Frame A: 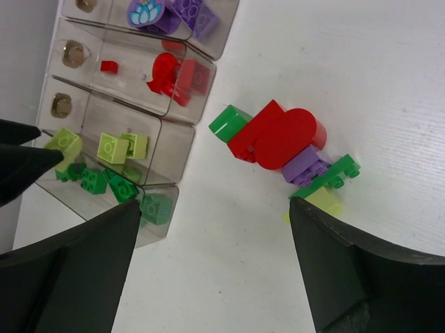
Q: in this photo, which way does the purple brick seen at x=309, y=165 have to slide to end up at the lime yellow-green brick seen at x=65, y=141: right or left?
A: Left
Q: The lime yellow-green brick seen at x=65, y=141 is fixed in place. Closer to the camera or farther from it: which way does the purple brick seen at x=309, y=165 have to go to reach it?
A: Farther
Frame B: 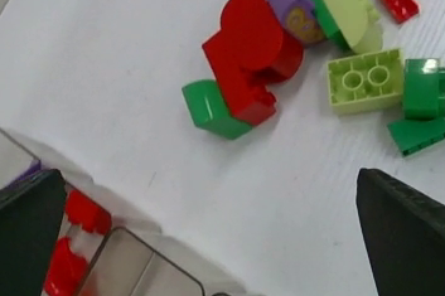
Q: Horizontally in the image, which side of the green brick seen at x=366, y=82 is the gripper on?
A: Left
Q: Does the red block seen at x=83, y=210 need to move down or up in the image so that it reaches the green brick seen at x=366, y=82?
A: Up
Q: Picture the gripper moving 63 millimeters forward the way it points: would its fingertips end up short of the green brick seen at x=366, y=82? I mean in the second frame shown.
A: Yes
